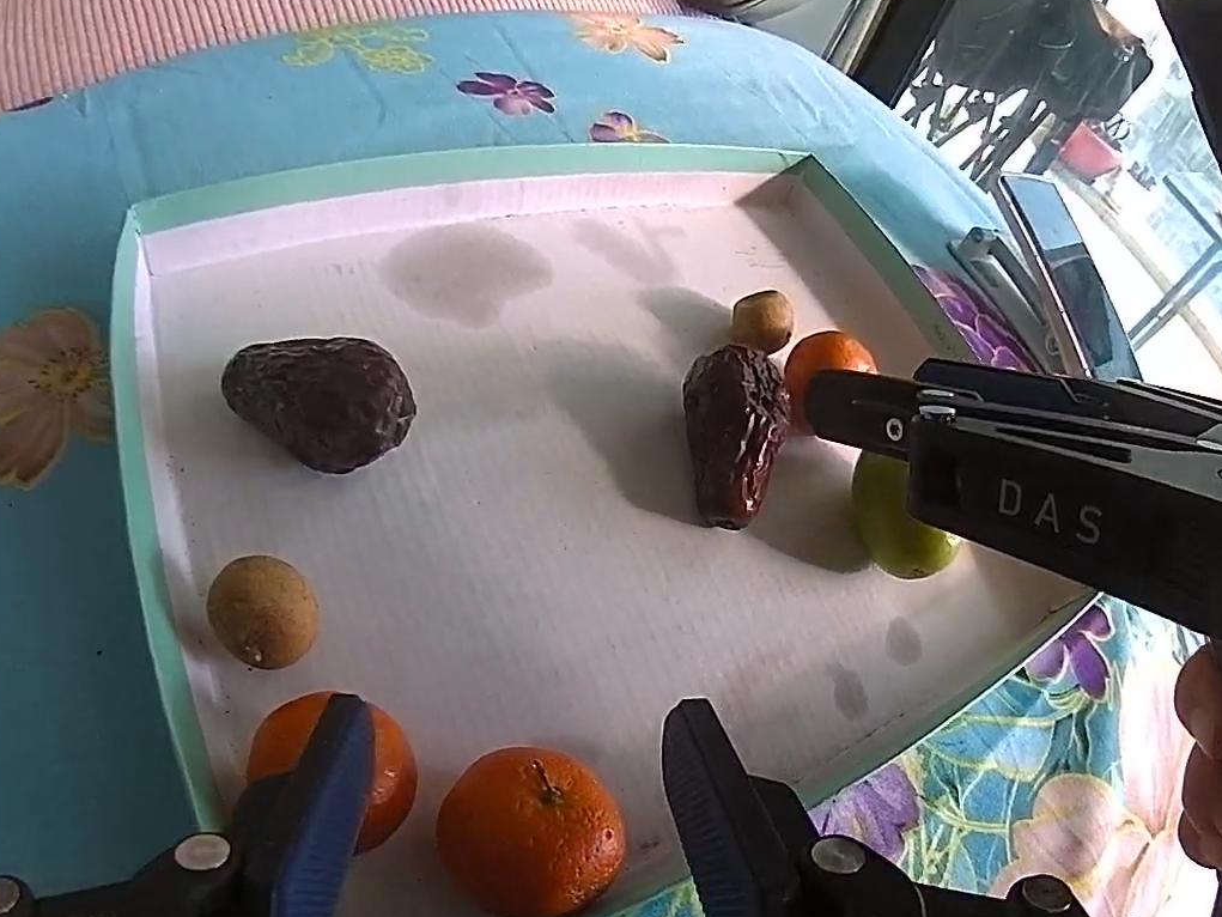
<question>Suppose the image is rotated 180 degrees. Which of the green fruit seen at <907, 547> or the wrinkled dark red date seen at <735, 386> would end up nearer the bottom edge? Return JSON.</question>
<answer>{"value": "the wrinkled dark red date"}</answer>
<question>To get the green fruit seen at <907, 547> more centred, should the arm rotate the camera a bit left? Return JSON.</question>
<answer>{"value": "no"}</answer>
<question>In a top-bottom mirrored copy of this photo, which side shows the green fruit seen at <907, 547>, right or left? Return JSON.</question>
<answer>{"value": "right"}</answer>
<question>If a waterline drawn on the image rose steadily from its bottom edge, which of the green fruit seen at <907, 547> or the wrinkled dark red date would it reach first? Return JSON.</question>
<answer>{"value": "the green fruit"}</answer>
